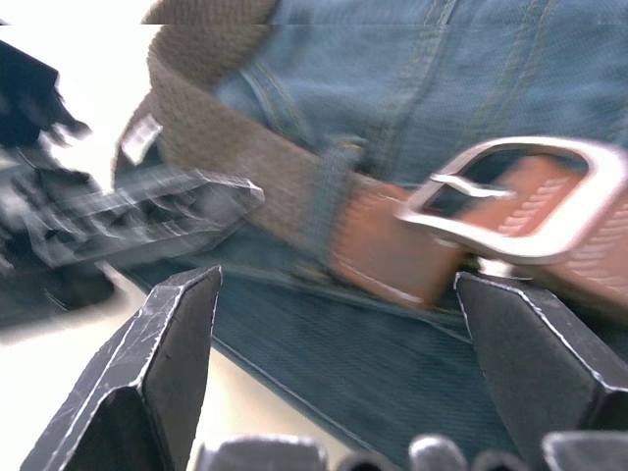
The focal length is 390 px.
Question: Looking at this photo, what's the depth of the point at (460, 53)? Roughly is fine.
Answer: approximately 6 in

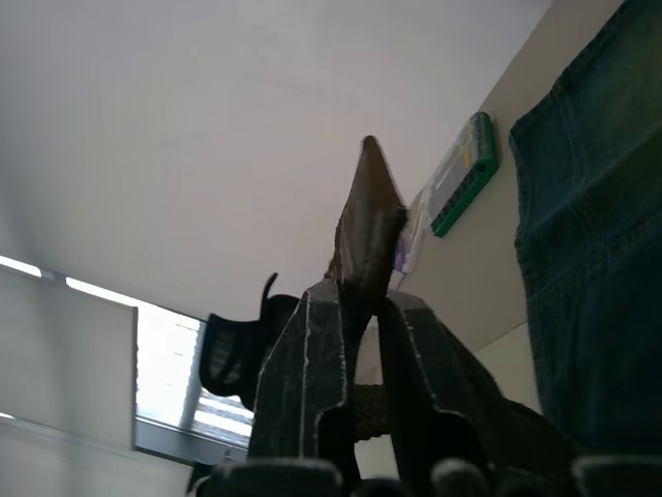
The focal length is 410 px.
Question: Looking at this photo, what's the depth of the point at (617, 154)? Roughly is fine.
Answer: approximately 11 in

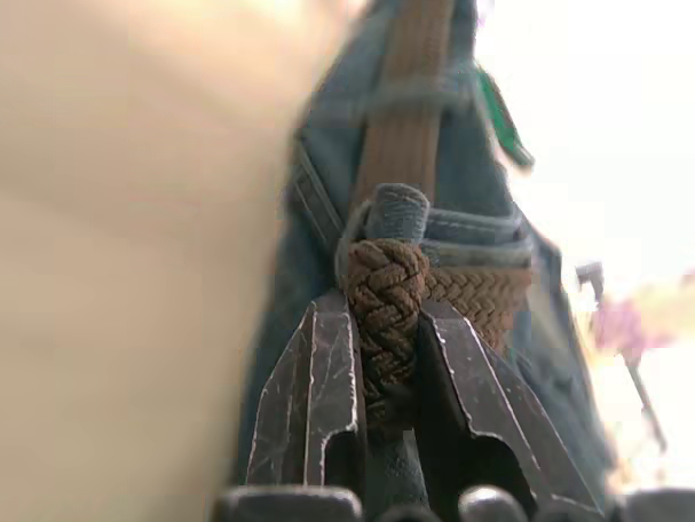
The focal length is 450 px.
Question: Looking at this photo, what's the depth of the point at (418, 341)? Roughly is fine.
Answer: approximately 3 in

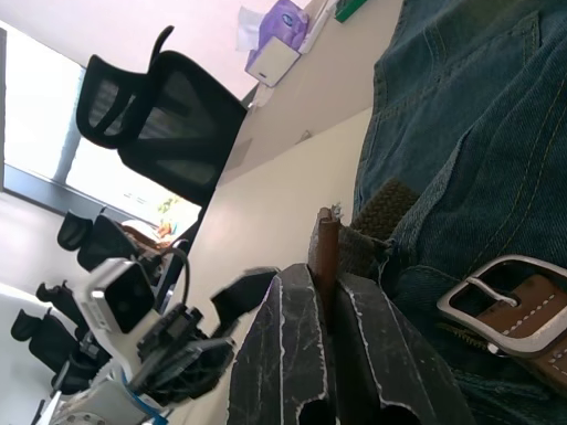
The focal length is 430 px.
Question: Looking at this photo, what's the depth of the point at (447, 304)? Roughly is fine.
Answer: approximately 7 in

